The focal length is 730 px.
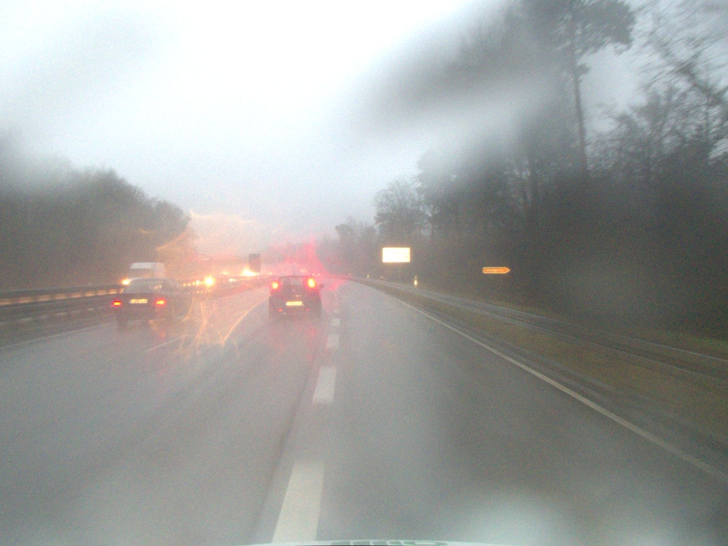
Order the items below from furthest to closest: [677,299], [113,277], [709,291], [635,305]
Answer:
1. [635,305]
2. [677,299]
3. [709,291]
4. [113,277]

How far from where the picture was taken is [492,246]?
4320 cm

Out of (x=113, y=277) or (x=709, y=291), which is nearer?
(x=113, y=277)

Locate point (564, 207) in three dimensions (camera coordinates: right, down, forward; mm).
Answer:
(8291, -2572, 30570)

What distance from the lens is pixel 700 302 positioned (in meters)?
20.5

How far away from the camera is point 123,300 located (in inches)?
778

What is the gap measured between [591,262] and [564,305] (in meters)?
3.67

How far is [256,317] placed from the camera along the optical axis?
22.1 m

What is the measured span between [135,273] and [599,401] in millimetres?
14109

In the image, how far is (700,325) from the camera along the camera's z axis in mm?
20318

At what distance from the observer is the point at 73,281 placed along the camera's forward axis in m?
19.4

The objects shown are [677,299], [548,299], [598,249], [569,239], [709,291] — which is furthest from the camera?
[548,299]

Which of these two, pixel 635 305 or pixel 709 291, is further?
pixel 635 305

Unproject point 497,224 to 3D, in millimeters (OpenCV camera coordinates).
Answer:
(7786, -2736, 43076)

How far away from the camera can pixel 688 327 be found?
20.7 meters

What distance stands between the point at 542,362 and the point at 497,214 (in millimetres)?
30176

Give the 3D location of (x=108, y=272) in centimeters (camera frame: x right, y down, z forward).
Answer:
(-689, -2, 1968)

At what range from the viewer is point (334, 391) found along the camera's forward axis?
9345 mm

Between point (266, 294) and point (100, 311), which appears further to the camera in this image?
point (266, 294)

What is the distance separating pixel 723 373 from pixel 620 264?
20.8 meters

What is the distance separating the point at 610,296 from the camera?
87.8ft

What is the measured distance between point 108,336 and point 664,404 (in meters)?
15.1

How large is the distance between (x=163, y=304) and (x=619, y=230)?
17191 mm
